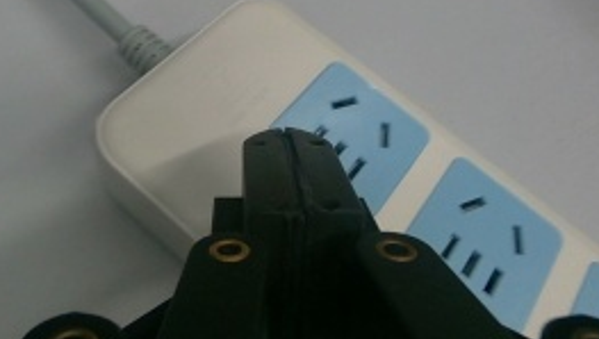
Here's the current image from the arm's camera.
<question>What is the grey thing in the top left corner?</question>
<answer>It's a power cord.</answer>
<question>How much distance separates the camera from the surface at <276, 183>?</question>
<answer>87mm</answer>
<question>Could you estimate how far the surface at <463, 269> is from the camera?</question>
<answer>125mm</answer>
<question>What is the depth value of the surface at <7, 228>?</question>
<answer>124mm</answer>
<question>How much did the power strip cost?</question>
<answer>I can't tell its price from the photo.</answer>
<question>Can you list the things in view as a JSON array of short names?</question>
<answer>["power strip", "power cord", "robot gripper", "table surface"]</answer>
